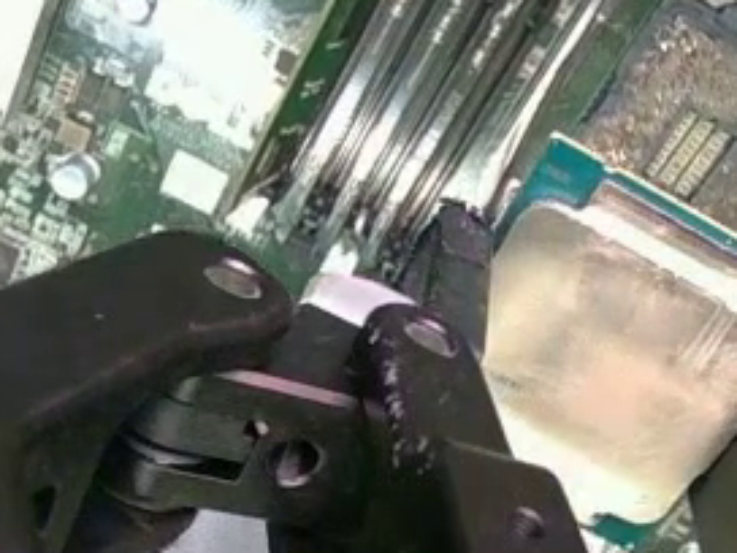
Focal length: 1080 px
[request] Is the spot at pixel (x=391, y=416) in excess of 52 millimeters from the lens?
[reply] yes
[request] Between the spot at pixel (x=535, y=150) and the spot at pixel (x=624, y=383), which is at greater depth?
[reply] the spot at pixel (x=535, y=150)
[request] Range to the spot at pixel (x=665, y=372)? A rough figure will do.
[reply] 140 millimeters
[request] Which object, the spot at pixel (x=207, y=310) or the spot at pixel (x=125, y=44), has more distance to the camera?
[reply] the spot at pixel (x=125, y=44)
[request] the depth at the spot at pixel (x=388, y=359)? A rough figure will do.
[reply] 106 millimeters
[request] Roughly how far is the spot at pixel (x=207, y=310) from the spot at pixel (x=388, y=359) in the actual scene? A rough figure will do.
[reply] 18 millimeters
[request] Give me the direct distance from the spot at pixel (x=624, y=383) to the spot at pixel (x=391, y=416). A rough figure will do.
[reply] 54 millimeters
